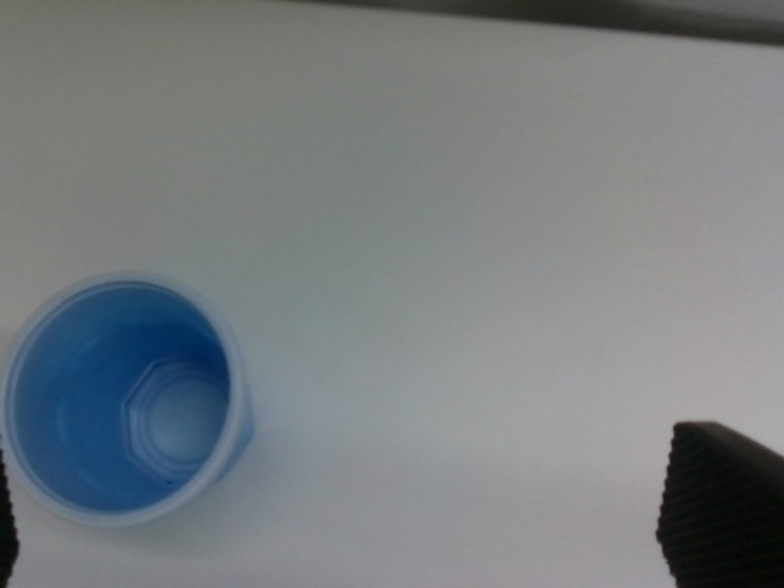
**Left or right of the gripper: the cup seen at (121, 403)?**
left

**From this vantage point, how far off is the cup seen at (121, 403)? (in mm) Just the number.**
300

